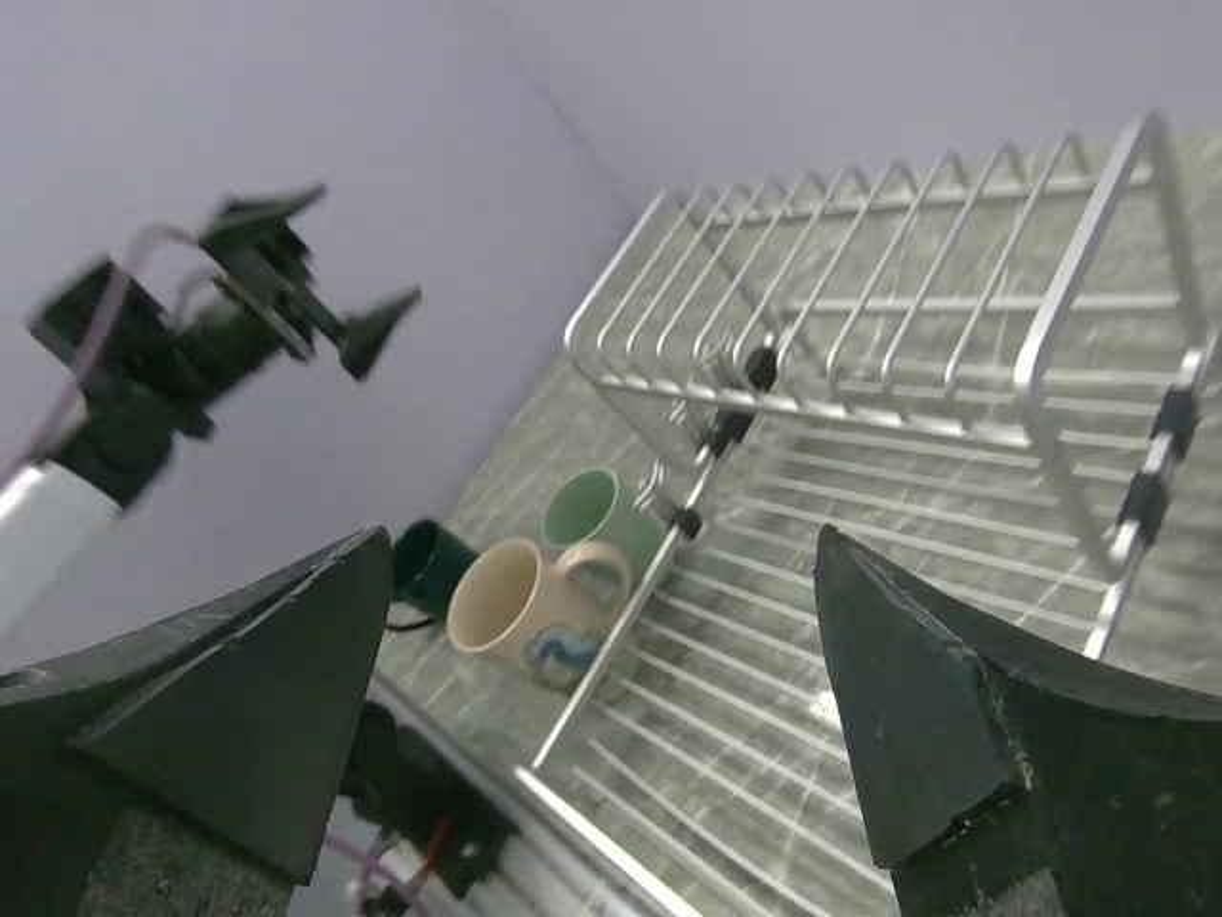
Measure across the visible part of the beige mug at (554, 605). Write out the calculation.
True span ≈ 12.0 cm
Endpoints: (469, 570), (610, 628)
Span in the image = √((610 − 469)² + (628 − 570)²) = 152 px
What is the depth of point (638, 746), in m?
0.572
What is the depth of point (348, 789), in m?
0.573
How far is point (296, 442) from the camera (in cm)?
82.8
